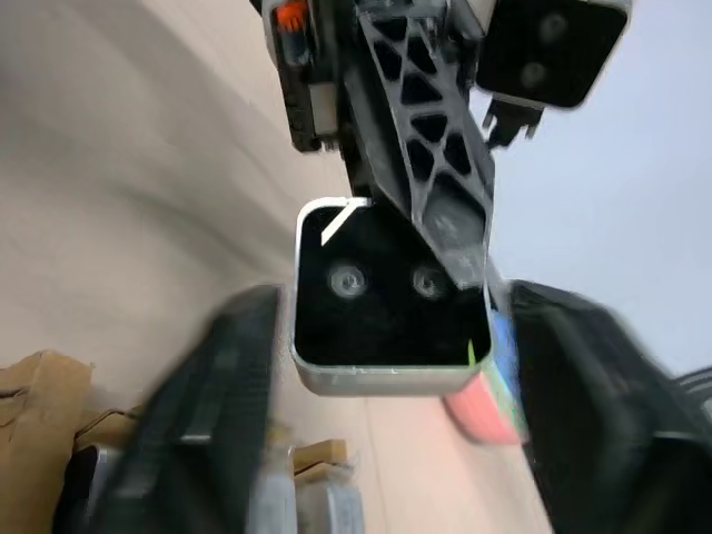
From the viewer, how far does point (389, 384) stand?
0.100 m

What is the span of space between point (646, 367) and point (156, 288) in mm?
189

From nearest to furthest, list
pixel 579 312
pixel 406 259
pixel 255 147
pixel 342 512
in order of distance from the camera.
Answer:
pixel 579 312
pixel 406 259
pixel 342 512
pixel 255 147

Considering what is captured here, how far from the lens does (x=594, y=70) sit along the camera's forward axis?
0.140m

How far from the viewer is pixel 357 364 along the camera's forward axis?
0.316ft

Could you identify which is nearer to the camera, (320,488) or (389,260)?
(389,260)

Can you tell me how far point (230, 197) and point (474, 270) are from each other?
215 millimetres

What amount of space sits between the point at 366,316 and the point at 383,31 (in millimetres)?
68

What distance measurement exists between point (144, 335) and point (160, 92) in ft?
0.558

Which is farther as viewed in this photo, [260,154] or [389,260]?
[260,154]

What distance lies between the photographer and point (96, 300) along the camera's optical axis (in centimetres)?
17.2

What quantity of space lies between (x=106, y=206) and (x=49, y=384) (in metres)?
0.109

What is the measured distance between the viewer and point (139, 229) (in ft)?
0.683

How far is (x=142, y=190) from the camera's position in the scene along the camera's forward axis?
0.223 meters

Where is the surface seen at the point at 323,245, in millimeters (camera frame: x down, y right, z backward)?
(-5, -7, -106)

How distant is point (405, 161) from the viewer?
0.310 feet

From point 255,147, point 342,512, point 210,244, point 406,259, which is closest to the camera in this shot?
point 406,259

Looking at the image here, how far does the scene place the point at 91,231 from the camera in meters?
0.187

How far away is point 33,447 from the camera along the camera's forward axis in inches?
4.06

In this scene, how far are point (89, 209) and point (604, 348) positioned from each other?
20.1cm

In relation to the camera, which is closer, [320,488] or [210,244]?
[320,488]

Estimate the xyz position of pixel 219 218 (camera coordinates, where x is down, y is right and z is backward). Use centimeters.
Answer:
(-2.7, -7.8, -26.0)

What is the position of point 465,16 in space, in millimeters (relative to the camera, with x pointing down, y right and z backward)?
(-70, 32, -123)
